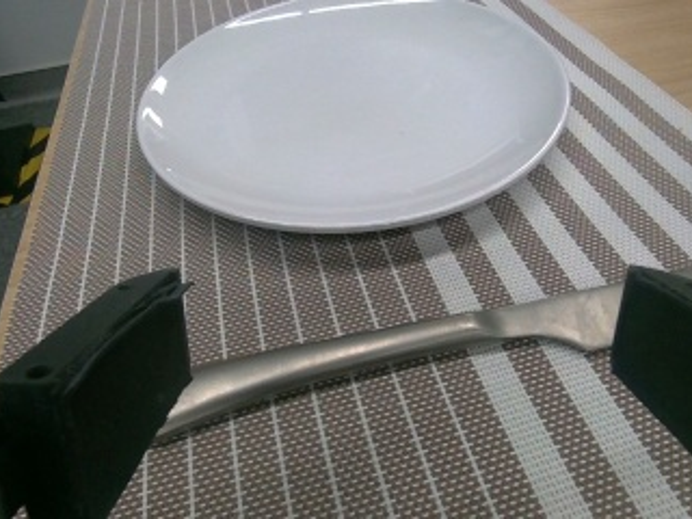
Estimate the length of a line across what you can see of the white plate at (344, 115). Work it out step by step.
True size ~ 18.7 cm
Edges: (139, 116), (563, 116)
Size in pixels = 563 - 139 = 424 px
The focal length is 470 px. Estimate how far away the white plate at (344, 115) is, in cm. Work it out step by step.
Distance = focal length * true size / size in pixels = 470 * 18.7 / 424 = 20.7 cm
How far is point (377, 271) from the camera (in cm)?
17.2
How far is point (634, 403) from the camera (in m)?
0.135
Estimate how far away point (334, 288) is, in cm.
16.9
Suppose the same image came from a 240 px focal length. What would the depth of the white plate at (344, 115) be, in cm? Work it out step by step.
Distance = focal length * true size / size in pixels = 240 * 18.7 / 424 = 10.6 cm
